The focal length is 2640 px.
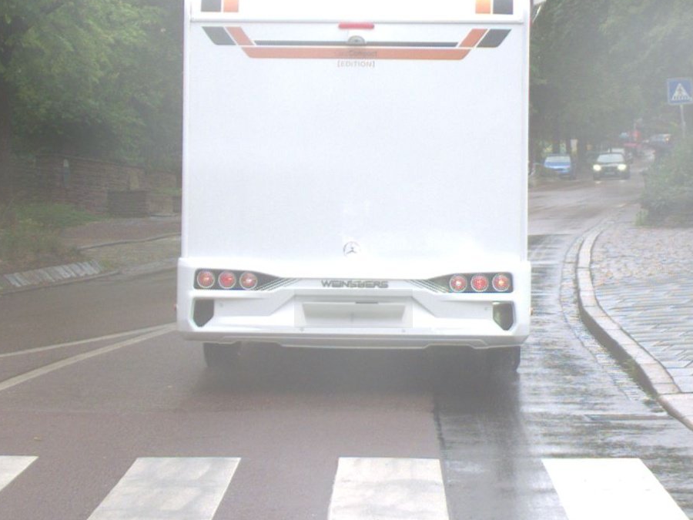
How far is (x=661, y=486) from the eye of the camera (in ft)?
40.1

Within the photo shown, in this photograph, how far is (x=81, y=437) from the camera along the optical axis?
47.2 feet

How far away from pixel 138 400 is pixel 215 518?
5345 mm

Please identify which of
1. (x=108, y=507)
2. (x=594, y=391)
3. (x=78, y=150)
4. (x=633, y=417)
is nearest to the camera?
(x=108, y=507)

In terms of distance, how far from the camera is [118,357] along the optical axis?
1943 centimetres

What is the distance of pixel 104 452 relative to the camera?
13.5 metres

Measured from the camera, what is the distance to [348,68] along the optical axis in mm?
16328

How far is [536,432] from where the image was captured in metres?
16.3

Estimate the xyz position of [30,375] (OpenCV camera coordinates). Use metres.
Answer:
(-2.14, 0.78, 17.93)

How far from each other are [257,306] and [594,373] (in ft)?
7.73

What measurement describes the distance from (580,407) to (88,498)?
5.05 meters

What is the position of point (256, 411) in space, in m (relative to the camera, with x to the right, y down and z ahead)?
(-0.55, 0.92, 16.25)

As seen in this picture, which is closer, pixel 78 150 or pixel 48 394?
pixel 48 394

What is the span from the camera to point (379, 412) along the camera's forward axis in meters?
16.2

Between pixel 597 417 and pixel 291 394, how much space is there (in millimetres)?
1966

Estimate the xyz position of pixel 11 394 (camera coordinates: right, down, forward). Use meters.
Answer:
(-2.13, 0.85, 16.90)

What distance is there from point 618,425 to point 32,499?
4.64 meters

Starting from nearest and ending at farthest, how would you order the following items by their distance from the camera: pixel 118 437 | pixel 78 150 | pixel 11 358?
pixel 118 437 < pixel 11 358 < pixel 78 150

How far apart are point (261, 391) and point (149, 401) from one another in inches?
35.6

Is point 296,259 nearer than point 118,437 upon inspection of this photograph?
No

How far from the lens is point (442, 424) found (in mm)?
15019

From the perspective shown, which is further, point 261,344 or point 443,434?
point 261,344

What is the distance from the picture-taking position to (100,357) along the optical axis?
19.4 meters
